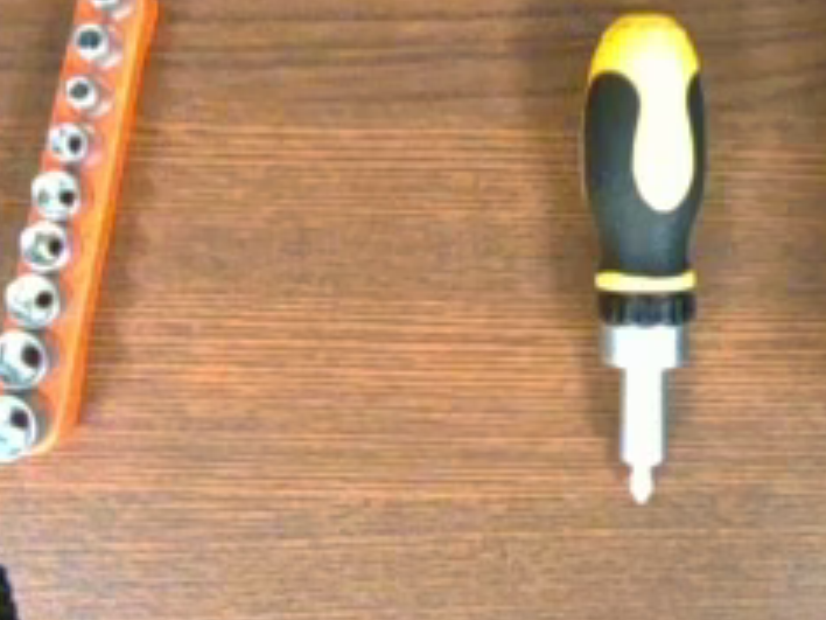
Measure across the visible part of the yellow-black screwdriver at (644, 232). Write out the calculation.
Real size ≈ 12.1 cm
Opposite edges: (644, 15), (644, 502)
Apparent size = 502 - 15 = 487 px
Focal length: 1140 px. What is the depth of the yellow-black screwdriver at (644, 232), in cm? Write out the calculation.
Distance from the camera = focal length × real size / apparent size = 1140 × 12.1 / 487 = 28.3 cm
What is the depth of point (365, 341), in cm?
29.2
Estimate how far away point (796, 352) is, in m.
0.30
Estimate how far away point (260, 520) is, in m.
0.29
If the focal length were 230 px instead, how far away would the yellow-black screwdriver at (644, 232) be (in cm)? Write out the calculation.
Distance from the camera = focal length × real size / apparent size = 230 × 12.1 / 487 = 5.7 cm
